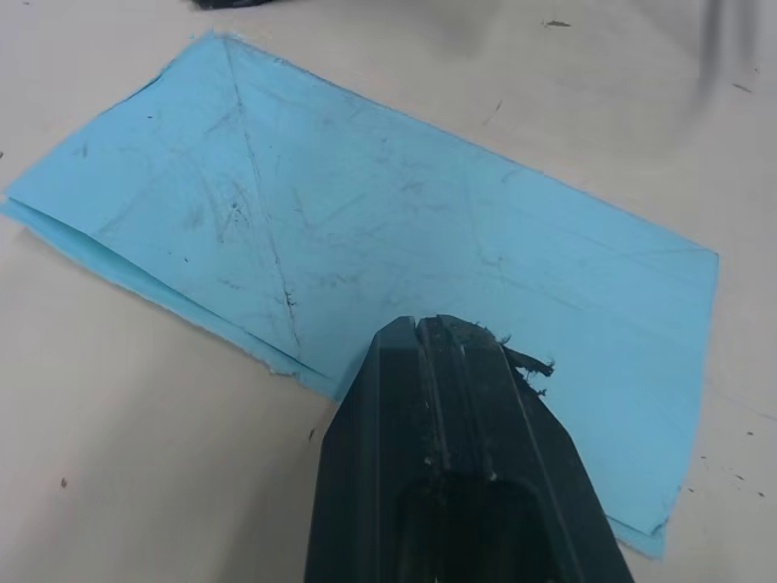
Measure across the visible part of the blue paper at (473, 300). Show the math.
Physical span ~ 15.4 cm
Endpoints: (98, 116), (697, 411)
Apparent span = sqrt((697 - 98)**2 + (411 - 116)**2) = 668 px
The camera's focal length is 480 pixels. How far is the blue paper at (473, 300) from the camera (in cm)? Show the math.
Depth = focal length * physical span / apparent span = 480 * 15.4 / 668 = 11.1 cm
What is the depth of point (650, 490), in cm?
8.8
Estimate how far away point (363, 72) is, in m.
0.136
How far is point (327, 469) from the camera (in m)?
0.065
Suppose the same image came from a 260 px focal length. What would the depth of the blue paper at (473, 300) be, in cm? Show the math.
Depth = focal length * physical span / apparent span = 260 * 15.4 / 668 = 6.0 cm
